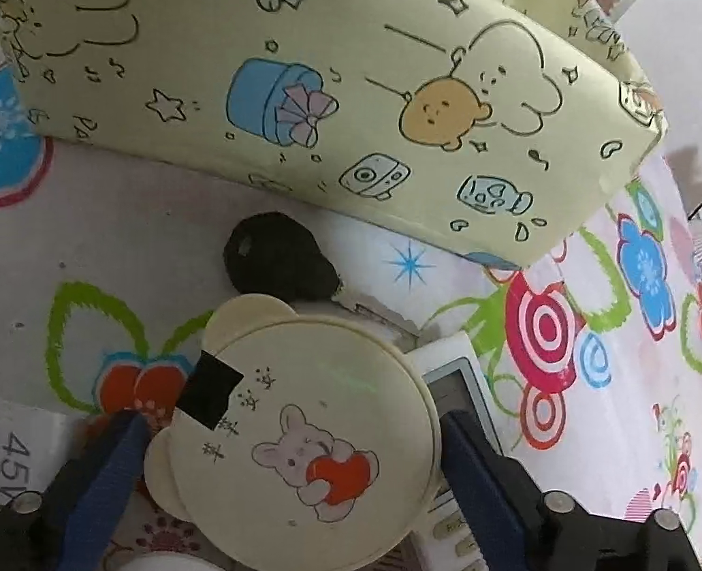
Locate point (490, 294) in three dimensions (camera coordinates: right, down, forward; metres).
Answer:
(0.059, 0.003, 0.170)

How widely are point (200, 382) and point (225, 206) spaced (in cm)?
6.5

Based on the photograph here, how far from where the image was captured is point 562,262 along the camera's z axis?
0.20 meters

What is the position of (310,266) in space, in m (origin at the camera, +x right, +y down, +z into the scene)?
(-0.014, -0.006, 0.140)

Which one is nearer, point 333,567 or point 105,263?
point 333,567

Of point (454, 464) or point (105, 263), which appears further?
point (105, 263)

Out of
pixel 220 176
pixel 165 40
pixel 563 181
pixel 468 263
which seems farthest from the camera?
pixel 468 263

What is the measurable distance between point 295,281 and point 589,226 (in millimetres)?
181

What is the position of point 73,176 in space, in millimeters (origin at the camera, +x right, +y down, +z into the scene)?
(-100, -41, 125)

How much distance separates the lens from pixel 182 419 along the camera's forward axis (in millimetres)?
102

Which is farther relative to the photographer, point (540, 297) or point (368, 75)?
point (540, 297)

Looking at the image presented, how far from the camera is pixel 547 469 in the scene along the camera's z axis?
152 millimetres

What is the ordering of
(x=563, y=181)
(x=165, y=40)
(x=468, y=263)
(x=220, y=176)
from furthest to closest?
1. (x=468, y=263)
2. (x=220, y=176)
3. (x=563, y=181)
4. (x=165, y=40)

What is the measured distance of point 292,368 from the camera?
108 millimetres

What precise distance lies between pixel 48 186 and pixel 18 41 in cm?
5.8

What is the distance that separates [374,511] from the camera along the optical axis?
0.327 feet

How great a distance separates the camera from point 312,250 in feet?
0.46

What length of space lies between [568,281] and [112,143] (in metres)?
0.21

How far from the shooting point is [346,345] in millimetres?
111

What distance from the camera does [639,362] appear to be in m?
0.20

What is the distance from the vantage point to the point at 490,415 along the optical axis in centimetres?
12.9

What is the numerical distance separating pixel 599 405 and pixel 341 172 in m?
0.16

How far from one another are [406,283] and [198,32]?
0.363 feet
